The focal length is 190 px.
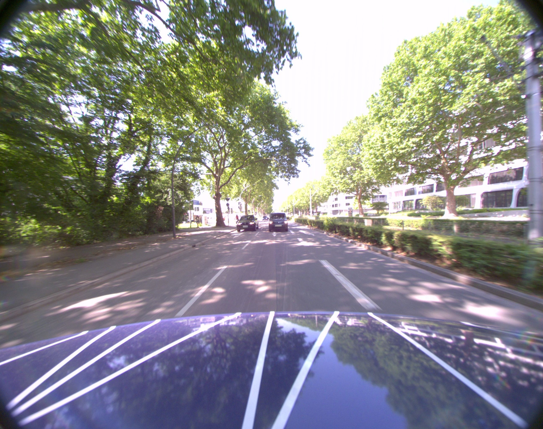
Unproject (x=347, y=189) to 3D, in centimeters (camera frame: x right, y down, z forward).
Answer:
(2086, -756, 5346)

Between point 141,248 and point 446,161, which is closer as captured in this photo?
point 141,248

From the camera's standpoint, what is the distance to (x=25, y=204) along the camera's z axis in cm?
815

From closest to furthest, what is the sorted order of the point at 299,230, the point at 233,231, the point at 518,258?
the point at 518,258 → the point at 299,230 → the point at 233,231

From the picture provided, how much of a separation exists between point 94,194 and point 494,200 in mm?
57780

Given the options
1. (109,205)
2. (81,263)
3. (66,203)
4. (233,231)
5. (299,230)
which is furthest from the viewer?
(233,231)

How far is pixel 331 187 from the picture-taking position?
48821 mm

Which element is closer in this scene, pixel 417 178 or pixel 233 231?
pixel 233 231

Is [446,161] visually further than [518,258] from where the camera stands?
Yes

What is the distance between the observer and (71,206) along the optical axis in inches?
463

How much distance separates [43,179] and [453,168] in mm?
37493

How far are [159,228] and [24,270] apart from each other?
36.7 feet

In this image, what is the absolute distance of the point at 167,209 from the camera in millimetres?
18832

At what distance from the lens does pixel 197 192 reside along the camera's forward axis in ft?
102

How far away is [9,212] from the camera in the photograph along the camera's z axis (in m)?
8.04

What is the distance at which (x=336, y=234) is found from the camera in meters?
14.1

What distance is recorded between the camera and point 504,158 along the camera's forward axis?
18.8 m

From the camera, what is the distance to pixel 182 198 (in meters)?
19.8

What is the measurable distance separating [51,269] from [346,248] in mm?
10956

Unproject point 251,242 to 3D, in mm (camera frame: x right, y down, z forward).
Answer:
(-1340, 1623, 11982)

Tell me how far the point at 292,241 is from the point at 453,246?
7529 mm

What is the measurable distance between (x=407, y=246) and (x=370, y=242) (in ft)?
8.84

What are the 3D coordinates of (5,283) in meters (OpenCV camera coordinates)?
(-6.96, 1.74, 4.97)
